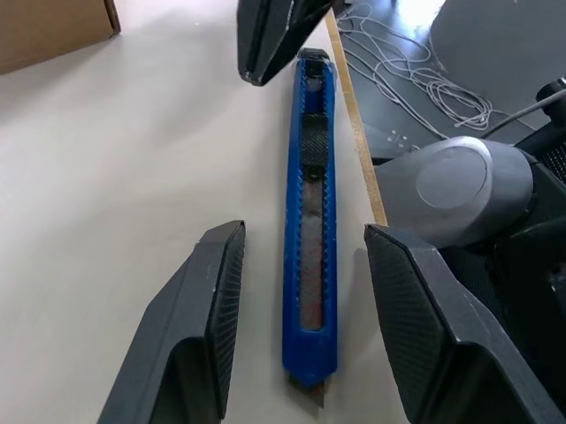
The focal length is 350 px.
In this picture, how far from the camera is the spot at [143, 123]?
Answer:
13.2 cm.
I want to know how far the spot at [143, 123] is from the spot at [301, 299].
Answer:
9.1 cm.
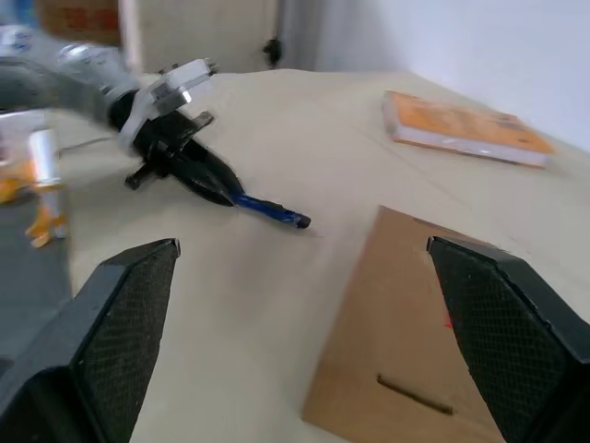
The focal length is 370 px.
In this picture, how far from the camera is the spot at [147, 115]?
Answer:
30.0 cm.
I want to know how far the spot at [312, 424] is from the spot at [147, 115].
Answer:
25.7 cm.
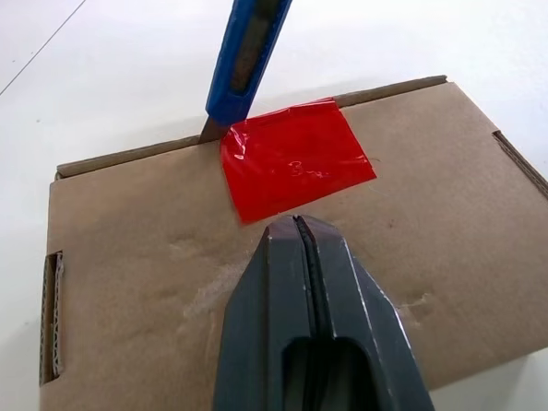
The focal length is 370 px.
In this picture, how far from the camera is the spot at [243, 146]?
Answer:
12.0 cm.
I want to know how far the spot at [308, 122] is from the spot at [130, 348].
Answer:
8.7 cm.
